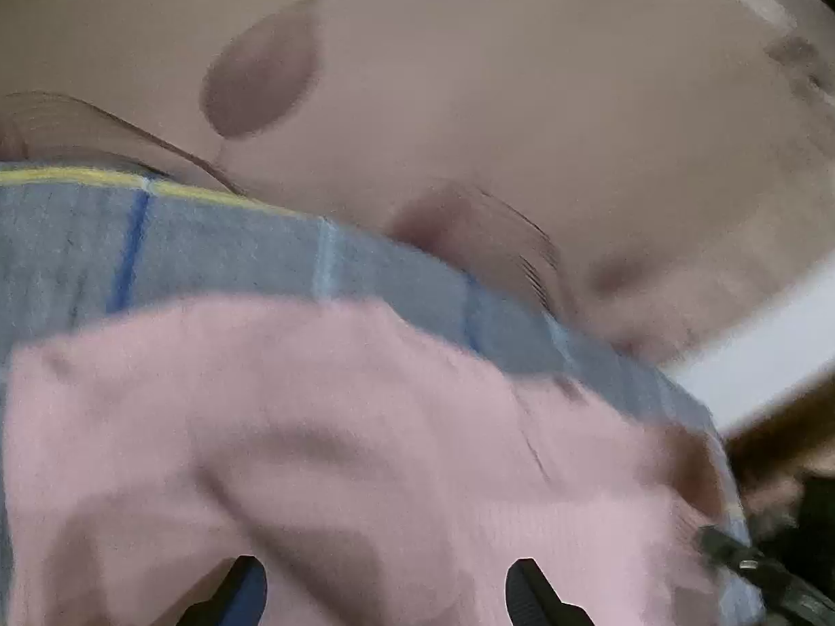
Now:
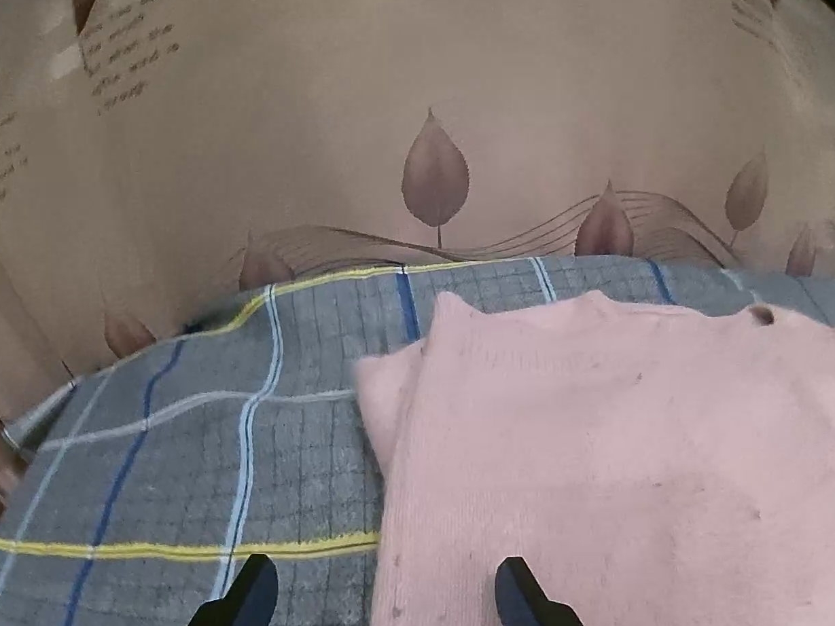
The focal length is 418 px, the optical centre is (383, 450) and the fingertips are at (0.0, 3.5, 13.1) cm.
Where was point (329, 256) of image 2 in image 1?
[75, 139]
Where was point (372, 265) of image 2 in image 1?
[117, 168]
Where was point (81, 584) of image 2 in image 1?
out of view
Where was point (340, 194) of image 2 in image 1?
[125, 61]
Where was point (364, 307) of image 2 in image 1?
[76, 232]
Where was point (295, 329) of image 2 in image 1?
out of view
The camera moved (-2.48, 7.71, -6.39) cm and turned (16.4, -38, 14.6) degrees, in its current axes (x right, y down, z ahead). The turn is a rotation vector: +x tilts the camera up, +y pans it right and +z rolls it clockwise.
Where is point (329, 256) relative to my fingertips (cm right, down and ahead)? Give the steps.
Same point in image 1: (75, 139)
Lens distortion: too large to triangulate
Estimated depth ≈ 30.7 cm
Right of the camera ≈ -4.3 cm
Down from the camera ≈ -15.5 cm
From the fingertips = (right, down, depth) - fingertips = (-4.3, -15.5, 30.7) - (0.0, 3.5, 13.1) = (-4.3, -19.0, 17.6) cm
Between the fingers? no
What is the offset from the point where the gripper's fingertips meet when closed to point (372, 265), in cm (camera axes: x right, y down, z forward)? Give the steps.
Same point in image 1: (117, 168)
Lens distortion: too large to triangulate
Estimated depth ≈ 31.1 cm
Right of the camera ≈ -0.8 cm
Down from the camera ≈ -14.8 cm
From the fingertips = (right, down, depth) - fingertips = (-0.8, -14.8, 31.1) - (0.0, 3.5, 13.1) = (-0.8, -18.3, 18.0) cm
Between the fingers? no
